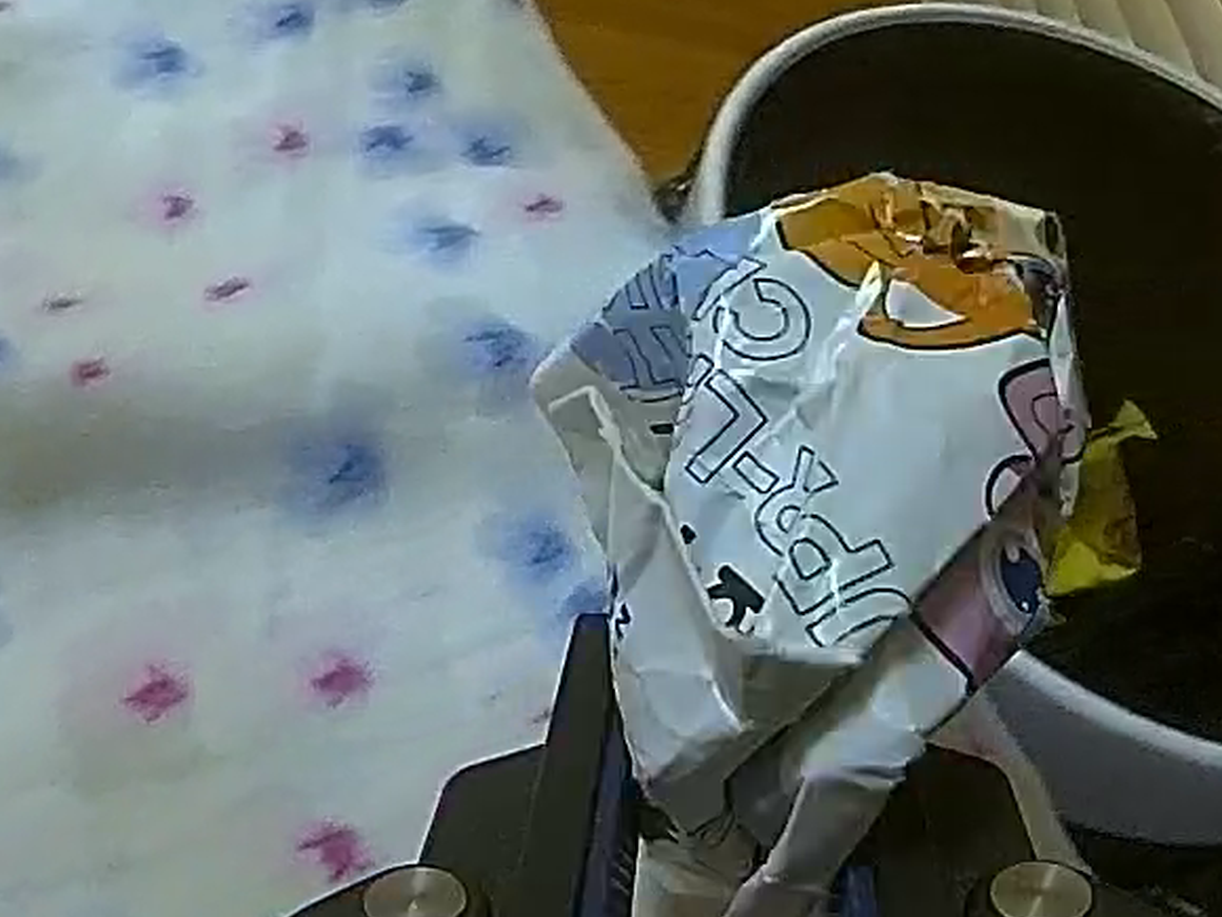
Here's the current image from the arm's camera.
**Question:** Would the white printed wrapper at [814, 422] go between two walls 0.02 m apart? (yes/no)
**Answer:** no

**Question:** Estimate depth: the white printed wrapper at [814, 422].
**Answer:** 3.6 in

